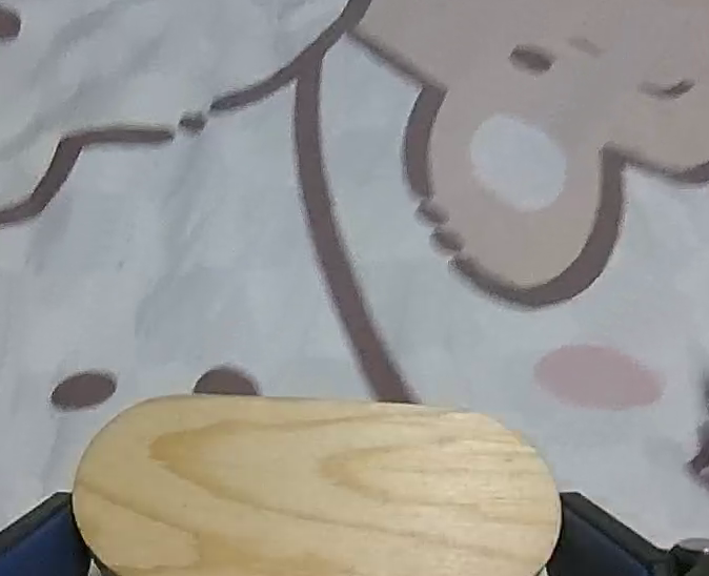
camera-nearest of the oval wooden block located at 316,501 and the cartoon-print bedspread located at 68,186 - The oval wooden block.
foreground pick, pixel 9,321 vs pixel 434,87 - Pixel 9,321.
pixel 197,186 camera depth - 0.293 m.
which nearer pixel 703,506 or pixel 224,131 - Pixel 703,506.
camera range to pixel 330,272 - 0.271 m.
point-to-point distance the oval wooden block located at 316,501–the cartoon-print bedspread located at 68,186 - 0.199 m.
